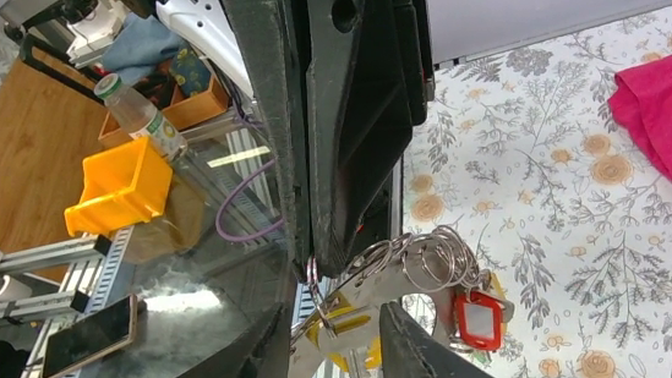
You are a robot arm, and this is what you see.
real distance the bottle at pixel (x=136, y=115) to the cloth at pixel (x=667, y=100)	73.3 centimeters
